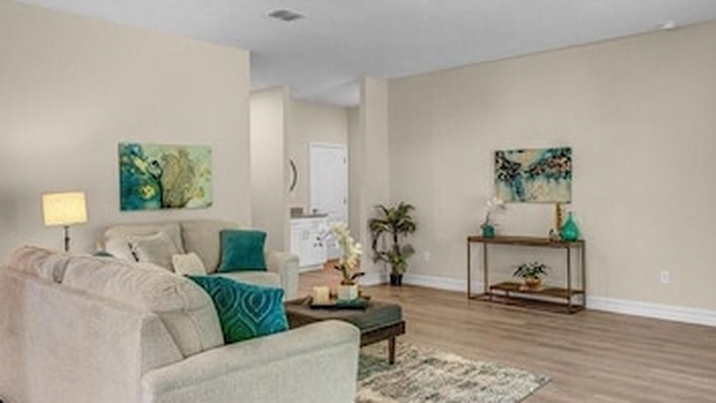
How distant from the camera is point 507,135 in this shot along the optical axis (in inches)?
257

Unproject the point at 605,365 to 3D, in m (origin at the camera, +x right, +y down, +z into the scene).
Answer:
(1.71, 1.13, 4.06)

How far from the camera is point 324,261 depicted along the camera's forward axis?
932 centimetres

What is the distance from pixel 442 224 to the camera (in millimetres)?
7179

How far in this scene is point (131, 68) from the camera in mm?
5134

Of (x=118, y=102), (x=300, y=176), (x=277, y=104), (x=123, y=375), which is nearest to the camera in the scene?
(x=123, y=375)

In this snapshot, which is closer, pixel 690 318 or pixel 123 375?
pixel 123 375

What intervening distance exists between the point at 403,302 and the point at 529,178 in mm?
1909

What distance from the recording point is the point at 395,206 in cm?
767

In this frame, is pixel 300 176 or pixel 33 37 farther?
pixel 300 176

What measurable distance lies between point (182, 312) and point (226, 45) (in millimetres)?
4184

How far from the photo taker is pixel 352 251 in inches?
161

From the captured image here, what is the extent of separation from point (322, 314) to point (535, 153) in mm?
3451

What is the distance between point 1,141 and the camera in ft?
14.4

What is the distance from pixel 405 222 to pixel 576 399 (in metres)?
4.06

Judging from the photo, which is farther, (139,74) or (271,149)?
(271,149)

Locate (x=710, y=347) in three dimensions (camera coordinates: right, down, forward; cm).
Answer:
(269, 111, 448)

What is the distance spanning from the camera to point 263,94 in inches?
322

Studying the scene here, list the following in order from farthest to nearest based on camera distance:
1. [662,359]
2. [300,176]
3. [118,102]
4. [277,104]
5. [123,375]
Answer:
[300,176]
[277,104]
[118,102]
[662,359]
[123,375]

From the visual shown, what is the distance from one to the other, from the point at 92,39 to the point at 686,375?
5098mm

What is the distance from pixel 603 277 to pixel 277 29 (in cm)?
394

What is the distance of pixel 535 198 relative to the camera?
631cm

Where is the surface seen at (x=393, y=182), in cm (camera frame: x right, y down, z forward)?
(47, -26, 769)
